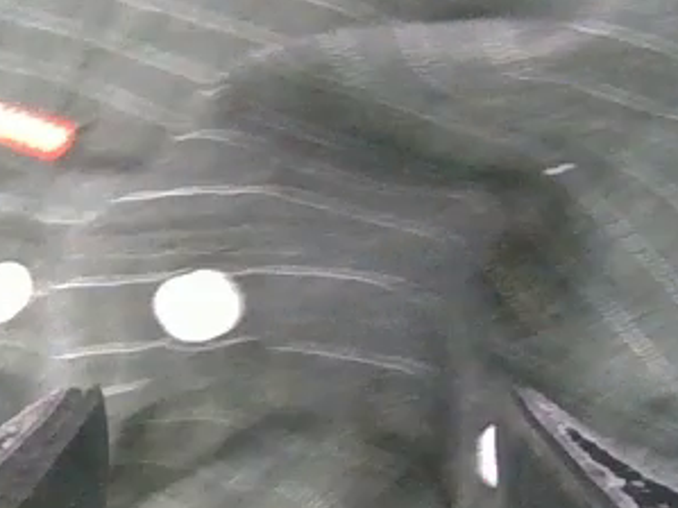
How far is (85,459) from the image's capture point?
13.6 centimetres

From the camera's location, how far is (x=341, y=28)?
0.765ft

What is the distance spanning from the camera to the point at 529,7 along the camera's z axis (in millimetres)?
214

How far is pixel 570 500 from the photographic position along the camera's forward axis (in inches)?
4.17

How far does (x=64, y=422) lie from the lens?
0.411 ft

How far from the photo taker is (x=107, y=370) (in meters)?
0.189

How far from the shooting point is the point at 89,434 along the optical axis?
0.137 meters

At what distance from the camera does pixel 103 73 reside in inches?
9.80

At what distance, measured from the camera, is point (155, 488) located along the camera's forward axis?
0.197 meters
